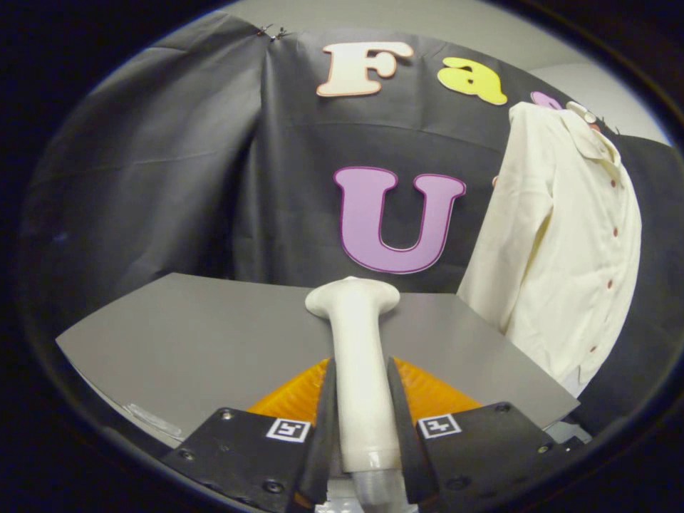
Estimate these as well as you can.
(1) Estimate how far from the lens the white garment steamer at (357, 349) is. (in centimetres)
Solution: 14.8 cm
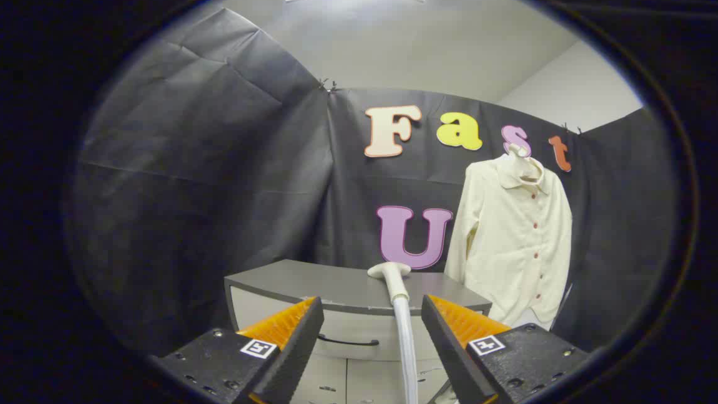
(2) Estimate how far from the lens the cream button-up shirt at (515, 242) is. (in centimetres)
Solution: 42.1 cm
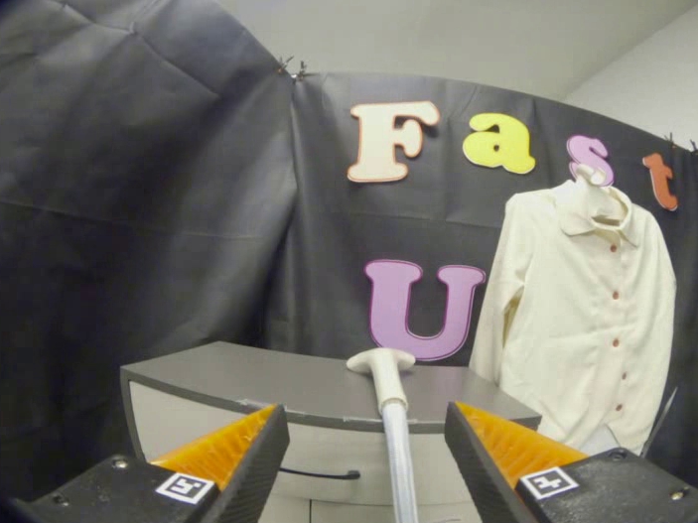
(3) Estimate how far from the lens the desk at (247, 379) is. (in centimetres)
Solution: 39.9 cm
